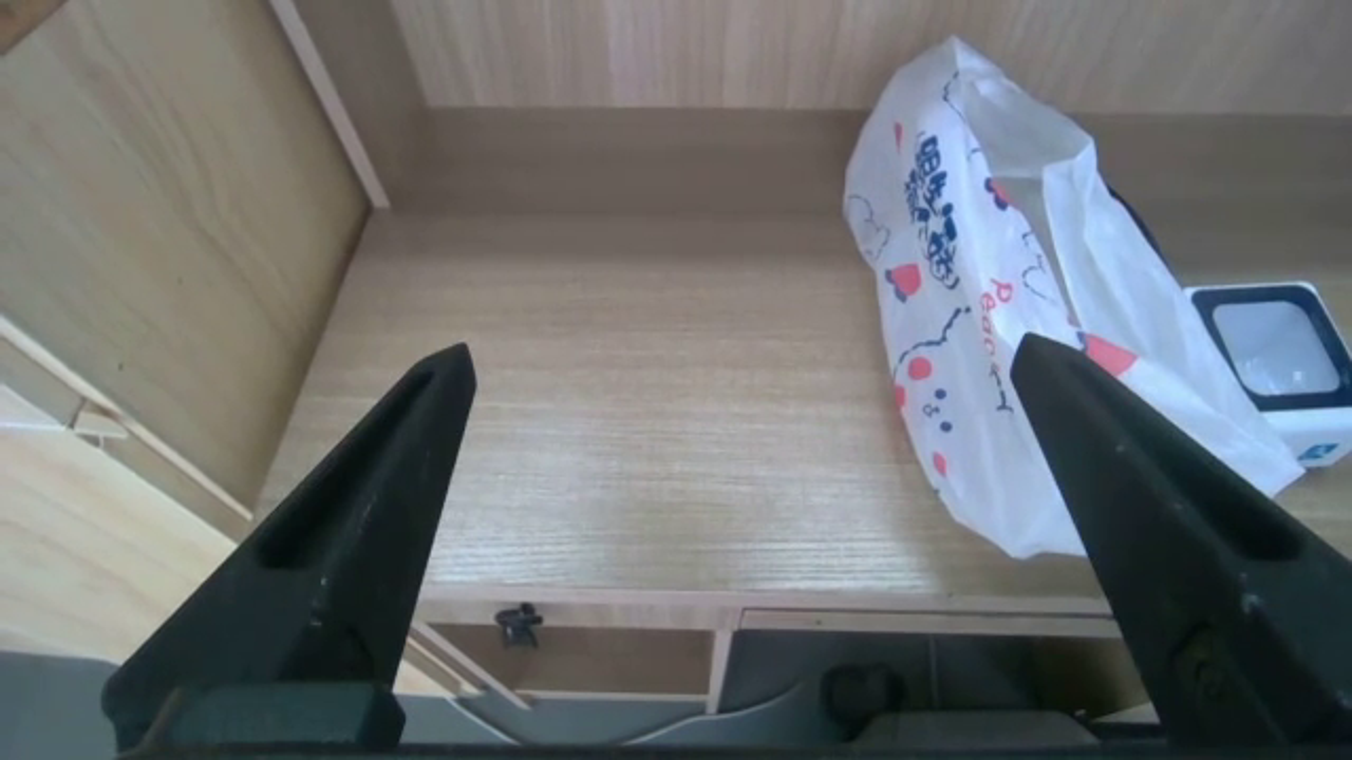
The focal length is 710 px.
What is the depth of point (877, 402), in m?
0.468
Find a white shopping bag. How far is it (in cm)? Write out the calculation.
Pixel: (983, 212)
Opposite edges: (897, 402), (1146, 243)
Apparent size = sqrt((1146 - 897)^2 + (402 - 243)^2) = 295 px
Actual size: about 17.5 cm
Distance from the camera = focal length * actual size / apparent size = 710 * 17.5 / 295 = 42.1 cm
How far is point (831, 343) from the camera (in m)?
0.496
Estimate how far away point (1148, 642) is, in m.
0.091
